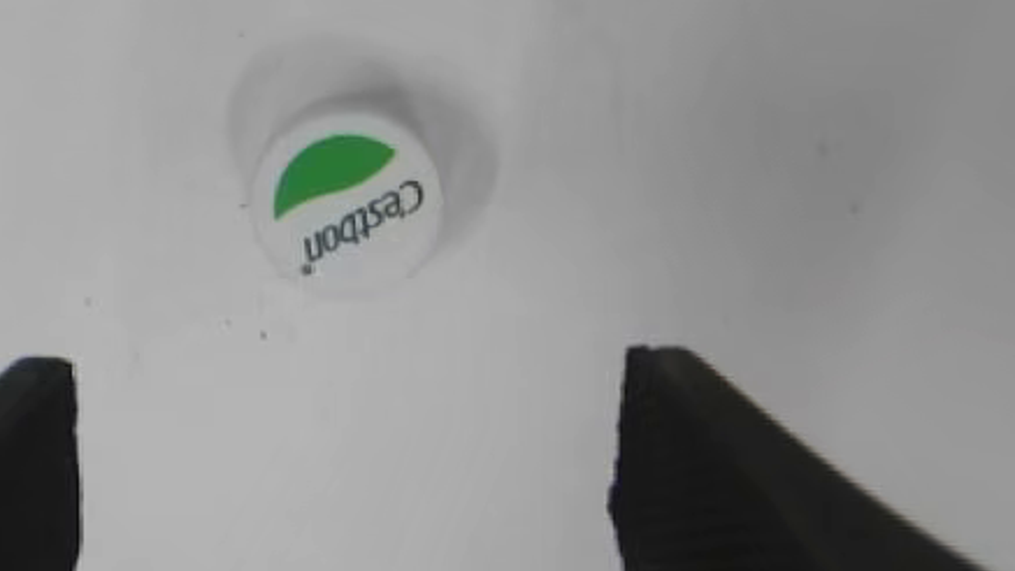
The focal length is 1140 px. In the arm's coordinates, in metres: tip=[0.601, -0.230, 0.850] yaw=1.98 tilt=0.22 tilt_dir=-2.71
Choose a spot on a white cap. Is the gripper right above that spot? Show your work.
White cap: at (349, 200)
Spot straight below the gripper: (351, 289)
Gap right in the picture ≈ -0.001 m
Gap up in the picture ≈ 0.013 m
Picture right, in the arm's axes = (cos(yaw), sin(yaw)) = (cos(1.98), sin(1.98)) = (-0.398, 0.917)
Picture up, in the arm's axes = (-sin(yaw), cos(yaw)) = (-0.917, -0.398)
Move = gap right · picture right + gap up · picture up = -0.001 · (-0.398, 0.917) + 0.013 · (-0.917, -0.398) = (-0.012, -0.006) m
Goal = tip + move = (0.601, -0.230) + (-0.012, -0.006) = (0.589, -0.236) m
Distance to move = √((-0.012)² + (-0.006)²) = 0.013 m
Lined up (within 0.02 m)? 0.013 < 0.02, so yes
